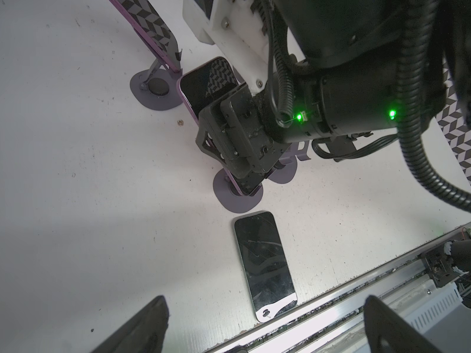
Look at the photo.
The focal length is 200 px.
width of the black phone seen at (267, 271) in scene:
7 centimeters
